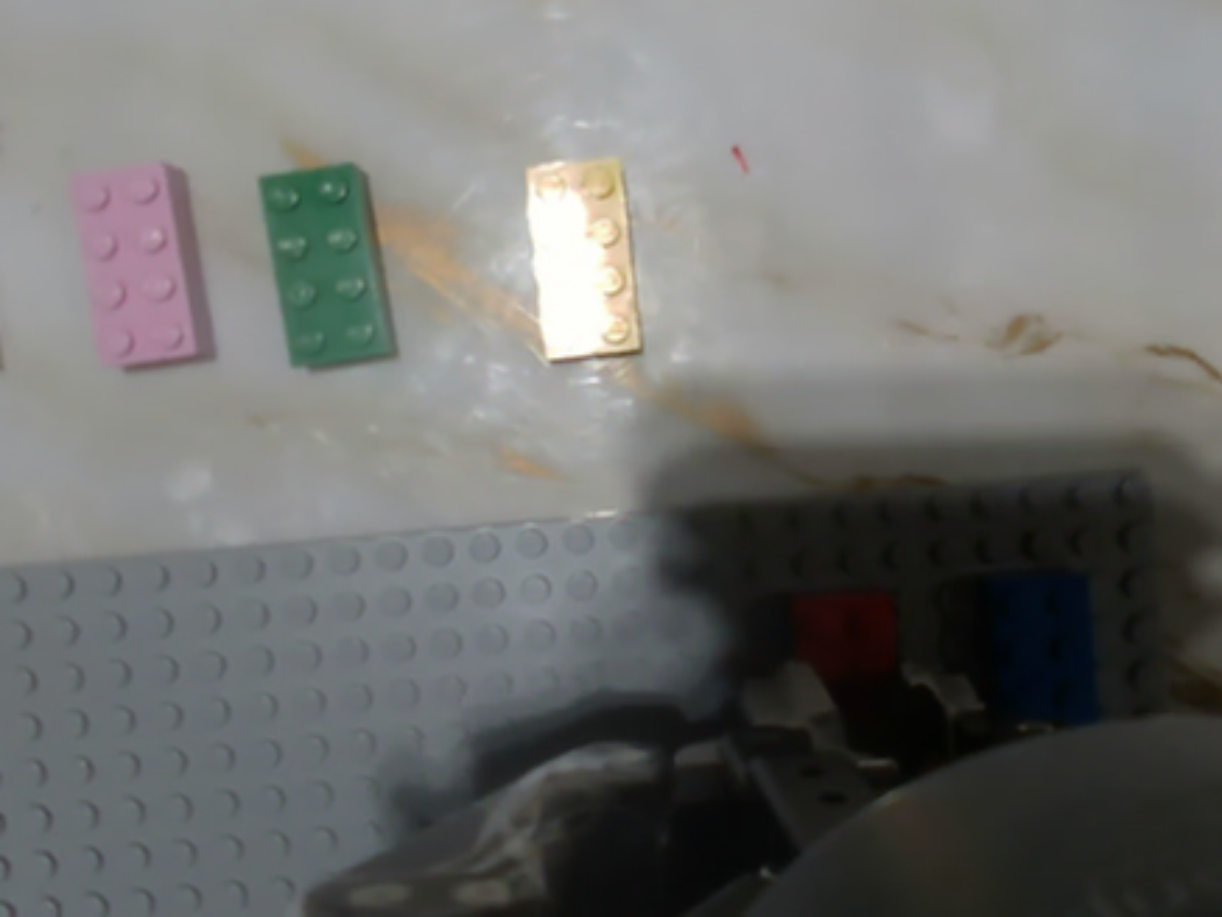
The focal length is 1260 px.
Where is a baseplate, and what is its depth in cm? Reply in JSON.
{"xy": [141, 733], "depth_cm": 21.7}
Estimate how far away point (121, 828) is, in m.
0.218
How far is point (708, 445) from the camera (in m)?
0.220
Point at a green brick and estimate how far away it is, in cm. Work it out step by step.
Location: (314, 199)
Opposite edges: (310, 171), (343, 361)
Span in the image = √((343 - 310)² + (361 - 171)²) = 193 px
True span ≈ 3.2 cm
Distance = focal length × true span / span in the image = 1260 × 3.2 / 193 = 20.9 cm
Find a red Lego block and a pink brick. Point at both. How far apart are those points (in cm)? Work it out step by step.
Red Lego block: at (848, 627), depth ≈ 21.3 cm
Pink brick: at (132, 213), depth ≈ 20.9 cm
Difference across the image ≈ 13.7 cm
Depth difference = 21.3 - 20.9 = 0.4 cm
Total distance = √(difference across the image² + depth difference²) = √(13.7² + 0.4²) = 13.7 cm
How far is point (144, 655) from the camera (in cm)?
21.7
